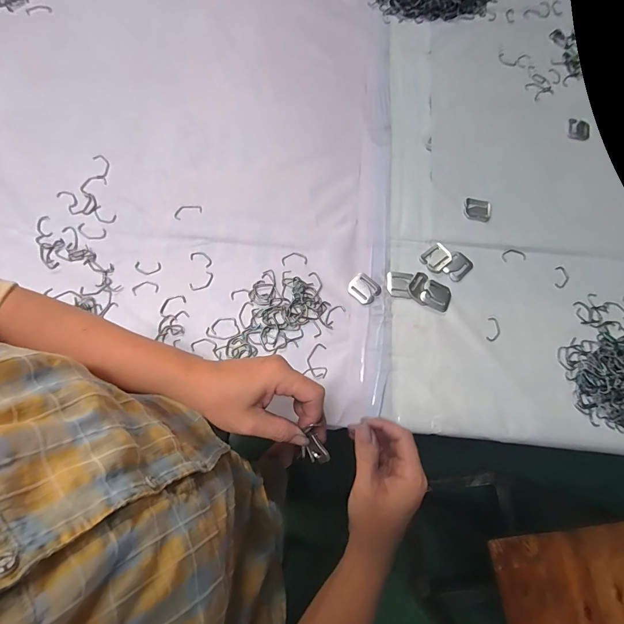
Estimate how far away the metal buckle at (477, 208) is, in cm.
52.4
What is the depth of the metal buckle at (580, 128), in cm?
57.9
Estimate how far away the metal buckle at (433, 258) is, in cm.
49.7
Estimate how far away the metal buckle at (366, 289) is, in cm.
48.1
